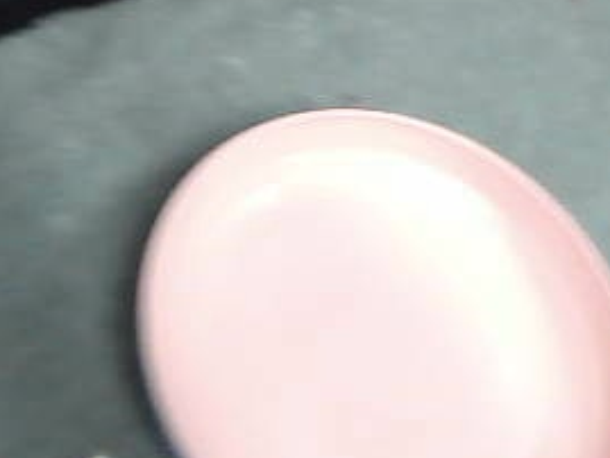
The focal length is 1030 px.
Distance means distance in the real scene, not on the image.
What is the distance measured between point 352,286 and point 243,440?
8.0 cm

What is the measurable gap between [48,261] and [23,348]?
3.5 centimetres

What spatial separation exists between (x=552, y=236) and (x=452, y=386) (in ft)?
0.267

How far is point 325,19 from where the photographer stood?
0.486 metres

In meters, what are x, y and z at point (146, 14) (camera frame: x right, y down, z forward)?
(-0.069, -0.094, 0.457)

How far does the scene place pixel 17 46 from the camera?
430 mm

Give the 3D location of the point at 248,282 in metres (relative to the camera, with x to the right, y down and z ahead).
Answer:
(-0.022, 0.021, 0.399)

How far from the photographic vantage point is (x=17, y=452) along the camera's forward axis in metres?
0.354

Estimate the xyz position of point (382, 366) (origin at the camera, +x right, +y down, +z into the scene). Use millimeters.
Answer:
(30, 54, 402)

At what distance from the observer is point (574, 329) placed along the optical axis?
423mm

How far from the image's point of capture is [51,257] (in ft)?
1.283

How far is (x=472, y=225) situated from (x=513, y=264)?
0.024 m

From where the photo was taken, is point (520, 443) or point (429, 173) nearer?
point (520, 443)

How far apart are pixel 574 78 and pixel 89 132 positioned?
0.246m

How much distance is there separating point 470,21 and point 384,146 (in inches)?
4.51

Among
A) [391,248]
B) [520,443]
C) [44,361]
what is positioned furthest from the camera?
[391,248]

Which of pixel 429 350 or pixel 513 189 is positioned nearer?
pixel 429 350

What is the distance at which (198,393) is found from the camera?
14.57 inches

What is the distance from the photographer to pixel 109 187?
1.353 feet

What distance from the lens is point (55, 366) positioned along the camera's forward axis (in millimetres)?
372

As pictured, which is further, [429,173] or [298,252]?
[429,173]

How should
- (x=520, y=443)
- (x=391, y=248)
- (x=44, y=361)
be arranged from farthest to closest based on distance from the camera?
1. (x=391, y=248)
2. (x=520, y=443)
3. (x=44, y=361)

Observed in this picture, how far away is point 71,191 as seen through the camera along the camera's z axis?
40.6cm
